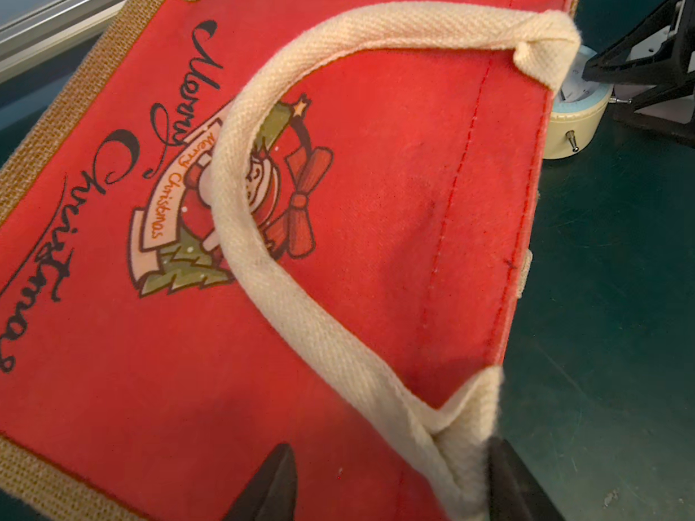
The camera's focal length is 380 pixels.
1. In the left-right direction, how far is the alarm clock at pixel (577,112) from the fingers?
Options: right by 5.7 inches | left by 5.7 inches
right by 5.7 inches
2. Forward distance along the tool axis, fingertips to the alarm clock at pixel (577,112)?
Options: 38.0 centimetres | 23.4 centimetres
23.4 centimetres
